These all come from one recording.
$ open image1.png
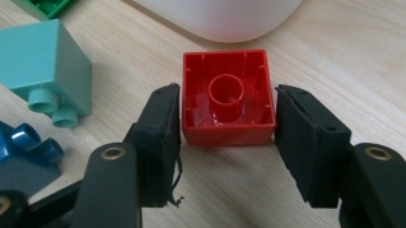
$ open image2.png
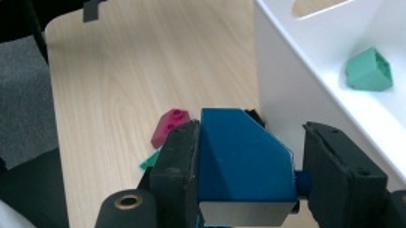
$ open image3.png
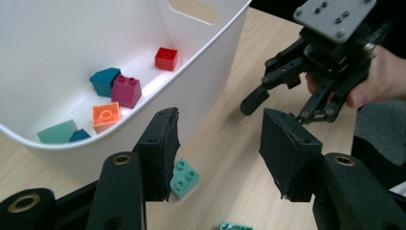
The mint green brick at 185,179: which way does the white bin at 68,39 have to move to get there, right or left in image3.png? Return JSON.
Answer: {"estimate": "right"}
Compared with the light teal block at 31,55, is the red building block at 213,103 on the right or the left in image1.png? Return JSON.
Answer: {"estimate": "right"}
